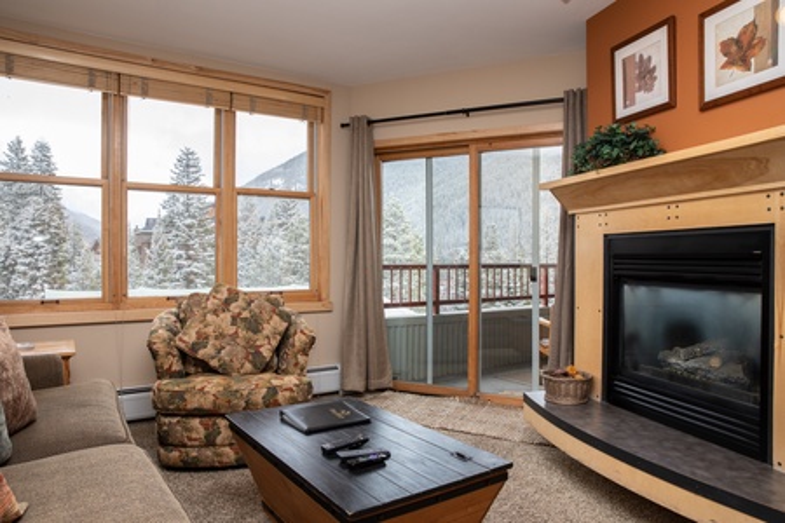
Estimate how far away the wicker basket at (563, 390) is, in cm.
286.3
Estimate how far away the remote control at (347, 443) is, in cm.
186.1
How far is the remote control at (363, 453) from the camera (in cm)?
176.4
